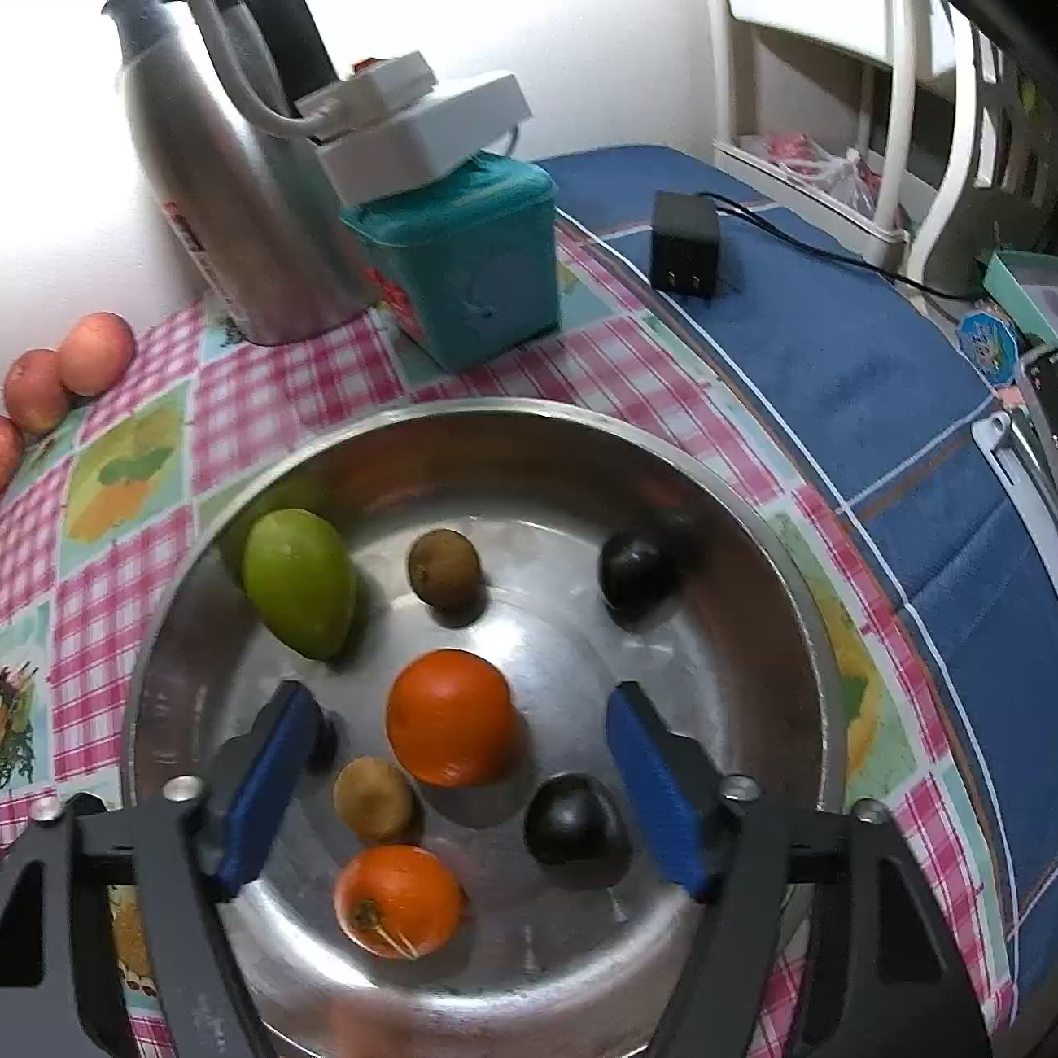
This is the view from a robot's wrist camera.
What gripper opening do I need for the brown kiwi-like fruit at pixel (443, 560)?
2.4 centimeters

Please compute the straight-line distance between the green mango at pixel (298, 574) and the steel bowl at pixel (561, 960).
15.2 centimeters

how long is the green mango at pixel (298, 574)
5.4 centimeters

